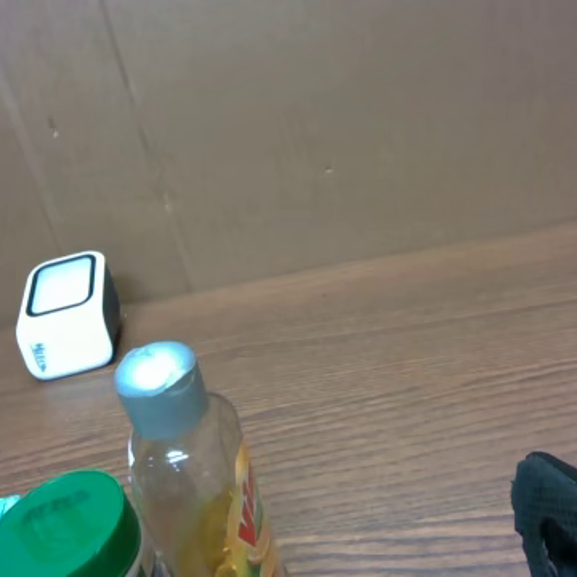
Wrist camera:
Which way should a wrist camera swing, left or right, to re-center its view from the silver cap at pixel <159, 379> to the green-lidded jar?
(A) right
(B) left
B
If this photo were flipped left-to-right, would the green-lidded jar appear to the left or right of the yellow bottle at pixel <194, 480>?
(A) right
(B) left
A
